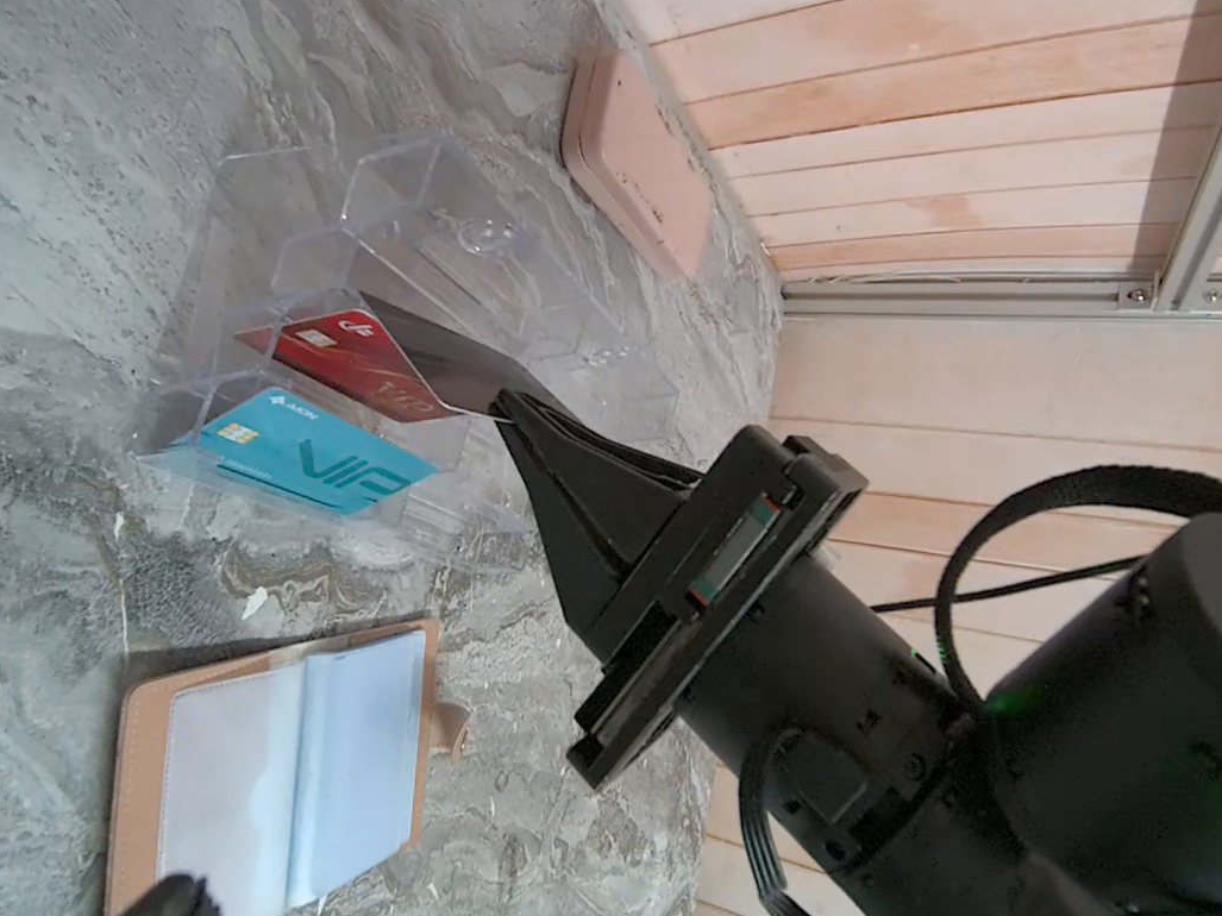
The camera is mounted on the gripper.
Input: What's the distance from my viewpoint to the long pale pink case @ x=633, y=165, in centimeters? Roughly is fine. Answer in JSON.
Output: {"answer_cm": 48}
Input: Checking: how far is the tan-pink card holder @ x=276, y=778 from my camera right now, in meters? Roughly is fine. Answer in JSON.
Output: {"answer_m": 0.30}
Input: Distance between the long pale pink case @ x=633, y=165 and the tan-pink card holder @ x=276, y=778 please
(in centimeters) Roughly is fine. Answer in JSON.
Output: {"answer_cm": 35}
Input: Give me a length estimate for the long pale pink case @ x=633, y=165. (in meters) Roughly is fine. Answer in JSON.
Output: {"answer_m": 0.16}
